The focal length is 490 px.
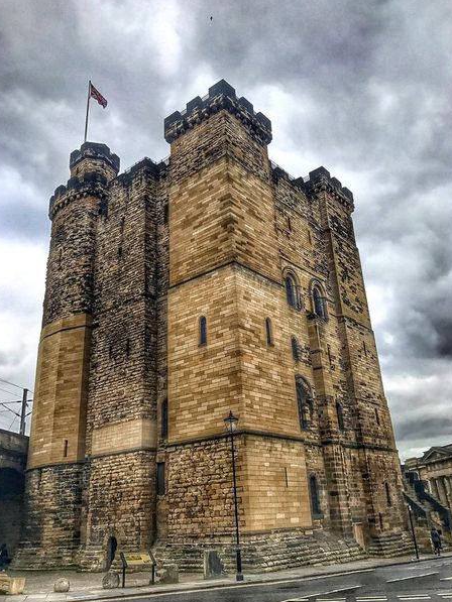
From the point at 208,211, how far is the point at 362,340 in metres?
11.0

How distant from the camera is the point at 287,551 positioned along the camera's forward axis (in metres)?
14.9

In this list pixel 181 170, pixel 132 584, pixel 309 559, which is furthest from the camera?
pixel 181 170

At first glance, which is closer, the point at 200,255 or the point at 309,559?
the point at 309,559

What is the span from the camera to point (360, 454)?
70.4 feet

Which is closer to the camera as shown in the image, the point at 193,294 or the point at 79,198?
the point at 193,294

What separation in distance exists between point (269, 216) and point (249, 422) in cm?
916

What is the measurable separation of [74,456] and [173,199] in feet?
38.0

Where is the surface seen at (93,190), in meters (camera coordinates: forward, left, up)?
(25.12, 6.79, 5.68)

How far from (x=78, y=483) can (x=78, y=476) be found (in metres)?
0.28

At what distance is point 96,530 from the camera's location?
18406 millimetres

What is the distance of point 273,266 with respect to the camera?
65.2ft

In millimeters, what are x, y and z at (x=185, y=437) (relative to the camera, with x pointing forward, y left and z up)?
(17011, 1410, -4696)

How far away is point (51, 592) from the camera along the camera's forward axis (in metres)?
12.1

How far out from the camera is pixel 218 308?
17628 mm

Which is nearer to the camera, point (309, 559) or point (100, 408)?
point (309, 559)

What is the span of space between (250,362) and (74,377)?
9058 mm

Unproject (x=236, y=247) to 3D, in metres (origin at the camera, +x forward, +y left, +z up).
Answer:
(18.09, -0.39, 1.97)

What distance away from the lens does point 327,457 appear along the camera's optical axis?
64.8ft

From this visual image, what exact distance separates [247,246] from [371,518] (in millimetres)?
12307

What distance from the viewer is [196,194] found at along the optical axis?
20.3 metres

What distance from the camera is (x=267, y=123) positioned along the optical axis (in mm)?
23146

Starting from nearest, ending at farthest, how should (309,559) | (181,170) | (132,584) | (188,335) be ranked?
(132,584) < (309,559) < (188,335) < (181,170)
